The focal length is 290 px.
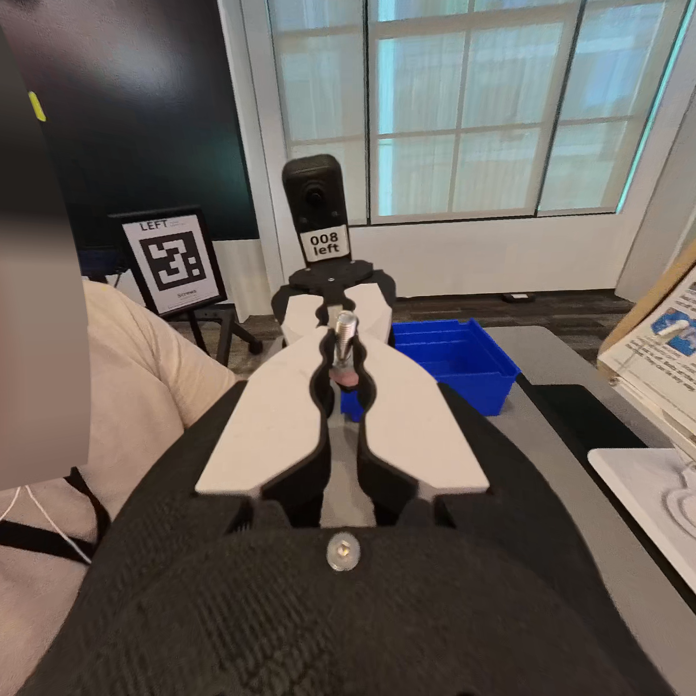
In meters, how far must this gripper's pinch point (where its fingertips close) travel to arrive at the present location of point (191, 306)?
0.986

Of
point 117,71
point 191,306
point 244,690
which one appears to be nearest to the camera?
point 244,690

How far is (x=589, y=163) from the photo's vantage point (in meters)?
2.501

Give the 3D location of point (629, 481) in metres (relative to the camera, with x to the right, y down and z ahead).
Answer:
(0.382, 0.181, 0.396)

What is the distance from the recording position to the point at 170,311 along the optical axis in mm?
931

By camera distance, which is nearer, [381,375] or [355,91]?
[381,375]

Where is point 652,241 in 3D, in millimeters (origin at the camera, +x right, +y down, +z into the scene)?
(2658, -929, 2550)

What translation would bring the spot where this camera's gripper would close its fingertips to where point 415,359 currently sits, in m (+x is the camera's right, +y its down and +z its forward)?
(0.160, 0.033, 0.537)

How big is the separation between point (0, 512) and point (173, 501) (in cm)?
31.4

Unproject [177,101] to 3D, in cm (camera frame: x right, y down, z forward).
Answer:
(-68.9, -99.7, 118.3)

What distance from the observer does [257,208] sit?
2437 millimetres

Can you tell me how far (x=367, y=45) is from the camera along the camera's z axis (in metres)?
2.226

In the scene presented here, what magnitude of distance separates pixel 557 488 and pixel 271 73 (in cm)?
310.5

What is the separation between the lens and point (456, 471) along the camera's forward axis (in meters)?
0.068

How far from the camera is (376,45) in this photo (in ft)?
7.296

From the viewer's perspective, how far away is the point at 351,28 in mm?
2183

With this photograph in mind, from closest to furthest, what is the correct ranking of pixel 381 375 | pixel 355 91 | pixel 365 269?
pixel 381 375, pixel 365 269, pixel 355 91

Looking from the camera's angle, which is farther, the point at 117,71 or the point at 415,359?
the point at 117,71

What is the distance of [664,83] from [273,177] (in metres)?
3.109

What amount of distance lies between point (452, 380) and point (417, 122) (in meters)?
2.792

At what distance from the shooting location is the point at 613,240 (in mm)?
2706

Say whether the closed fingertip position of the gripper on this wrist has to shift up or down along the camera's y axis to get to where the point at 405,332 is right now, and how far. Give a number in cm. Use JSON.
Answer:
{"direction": "up", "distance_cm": 2.9}

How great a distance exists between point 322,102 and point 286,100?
11.41 inches

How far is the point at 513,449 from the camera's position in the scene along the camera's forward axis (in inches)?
2.89

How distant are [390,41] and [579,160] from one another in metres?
1.826

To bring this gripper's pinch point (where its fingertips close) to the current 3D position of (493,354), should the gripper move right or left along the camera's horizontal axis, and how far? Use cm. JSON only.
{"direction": "right", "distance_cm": 27.4}

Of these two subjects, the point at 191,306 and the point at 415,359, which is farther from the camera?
the point at 191,306
